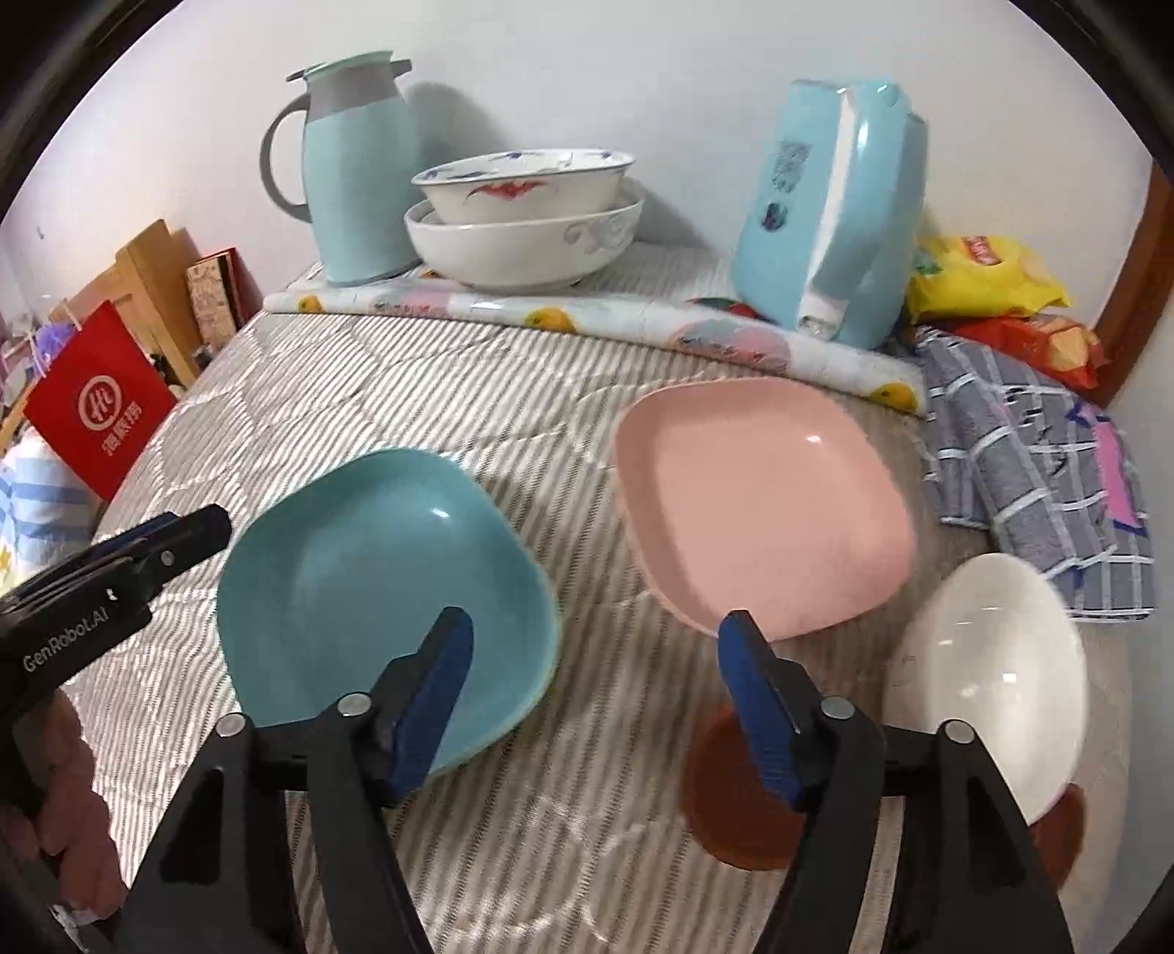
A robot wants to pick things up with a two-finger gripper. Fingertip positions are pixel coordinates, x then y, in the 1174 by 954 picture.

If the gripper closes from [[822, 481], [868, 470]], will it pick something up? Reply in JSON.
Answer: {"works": true}

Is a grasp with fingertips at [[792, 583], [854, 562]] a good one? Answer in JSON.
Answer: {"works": false, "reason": "misses"}

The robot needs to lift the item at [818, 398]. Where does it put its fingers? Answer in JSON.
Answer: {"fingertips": [[841, 565], [886, 638]]}

